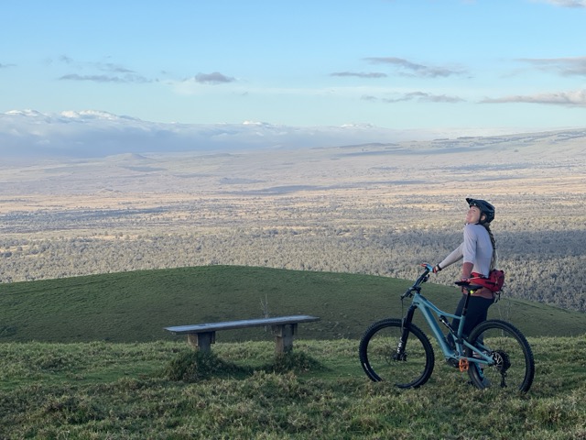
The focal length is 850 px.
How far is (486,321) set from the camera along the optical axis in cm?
948

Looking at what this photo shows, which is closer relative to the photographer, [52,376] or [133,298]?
[52,376]

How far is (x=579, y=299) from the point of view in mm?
46750

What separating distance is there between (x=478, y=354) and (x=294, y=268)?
58016 mm

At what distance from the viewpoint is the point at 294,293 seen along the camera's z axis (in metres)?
32.0

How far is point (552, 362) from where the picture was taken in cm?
1166

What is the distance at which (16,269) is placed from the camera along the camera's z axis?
75.4m

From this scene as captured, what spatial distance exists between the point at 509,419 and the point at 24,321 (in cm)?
2137

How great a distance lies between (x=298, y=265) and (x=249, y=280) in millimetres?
36526

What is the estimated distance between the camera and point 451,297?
107 ft

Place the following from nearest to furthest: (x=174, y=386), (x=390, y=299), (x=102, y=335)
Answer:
(x=174, y=386), (x=102, y=335), (x=390, y=299)

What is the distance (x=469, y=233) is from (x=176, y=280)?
23951mm

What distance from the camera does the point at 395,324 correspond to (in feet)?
33.0

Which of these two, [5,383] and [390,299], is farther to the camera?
[390,299]

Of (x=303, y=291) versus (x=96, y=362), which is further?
(x=303, y=291)

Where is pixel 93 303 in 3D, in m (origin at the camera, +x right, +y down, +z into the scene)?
(-6.85, 2.88, 29.31)

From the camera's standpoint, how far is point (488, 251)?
970 centimetres

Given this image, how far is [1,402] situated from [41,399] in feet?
1.42

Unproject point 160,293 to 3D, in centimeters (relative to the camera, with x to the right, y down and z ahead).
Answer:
(-483, 269, 3109)

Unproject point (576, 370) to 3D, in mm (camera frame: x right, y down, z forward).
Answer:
(3707, 1970, 11141)

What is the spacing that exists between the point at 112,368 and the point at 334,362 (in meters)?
3.28

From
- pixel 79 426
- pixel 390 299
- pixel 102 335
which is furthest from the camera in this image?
pixel 390 299

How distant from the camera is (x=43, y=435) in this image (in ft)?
26.2
